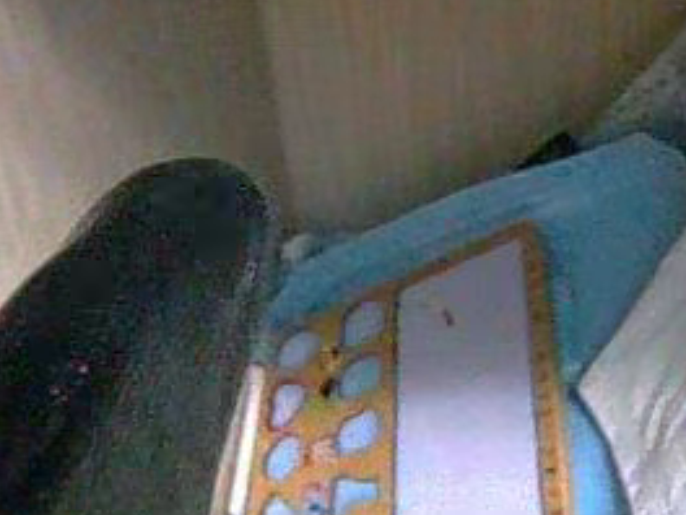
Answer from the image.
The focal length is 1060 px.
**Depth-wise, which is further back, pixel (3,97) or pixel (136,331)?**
pixel (3,97)

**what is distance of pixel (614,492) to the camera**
50.3 centimeters

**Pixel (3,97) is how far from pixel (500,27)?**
29.6 centimeters

